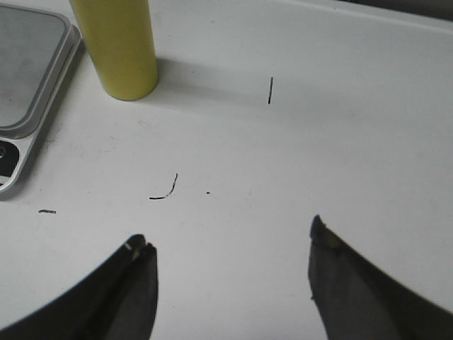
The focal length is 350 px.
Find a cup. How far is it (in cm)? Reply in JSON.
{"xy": [115, 26], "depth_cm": 28.7}
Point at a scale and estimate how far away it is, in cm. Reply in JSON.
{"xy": [39, 42], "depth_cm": 35.7}
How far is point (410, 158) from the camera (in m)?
0.380
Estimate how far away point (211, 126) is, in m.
0.377
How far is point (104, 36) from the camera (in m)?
0.296
